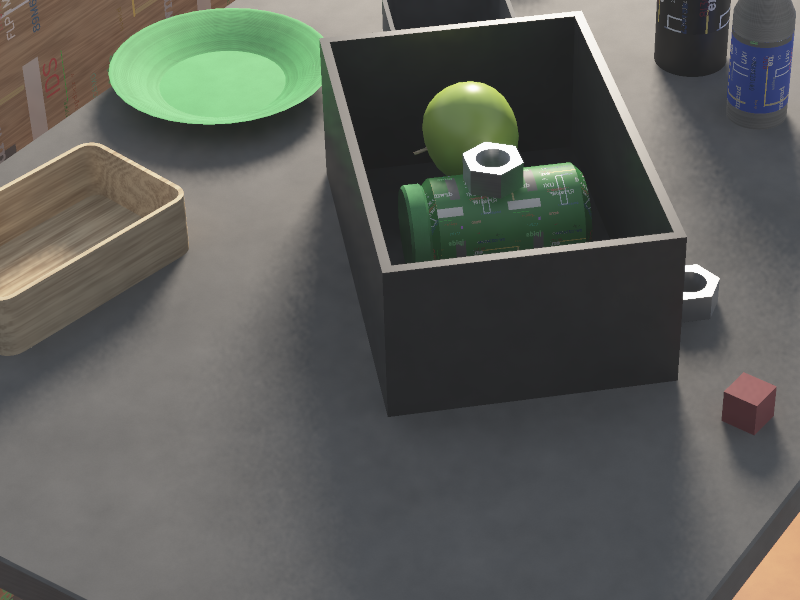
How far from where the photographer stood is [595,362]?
4.864ft

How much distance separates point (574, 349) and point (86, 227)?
1.341 ft

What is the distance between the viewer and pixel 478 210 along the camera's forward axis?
5.105 feet

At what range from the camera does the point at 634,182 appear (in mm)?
1532

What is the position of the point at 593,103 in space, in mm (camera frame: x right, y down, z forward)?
(143, -145, 1633)

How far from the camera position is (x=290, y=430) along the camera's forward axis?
1473mm

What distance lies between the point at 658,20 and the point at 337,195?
0.339 metres

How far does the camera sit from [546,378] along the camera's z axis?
1484mm

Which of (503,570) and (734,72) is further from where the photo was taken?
(734,72)

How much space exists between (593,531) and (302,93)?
0.539 metres

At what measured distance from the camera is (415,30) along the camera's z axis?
1.651 metres

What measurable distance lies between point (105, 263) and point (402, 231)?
215mm

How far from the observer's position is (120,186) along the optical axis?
1671mm

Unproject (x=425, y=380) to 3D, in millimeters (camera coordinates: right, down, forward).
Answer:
(17, 53, 1468)

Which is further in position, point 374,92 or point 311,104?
point 311,104

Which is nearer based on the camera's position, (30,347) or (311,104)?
(30,347)

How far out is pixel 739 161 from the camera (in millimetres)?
1716
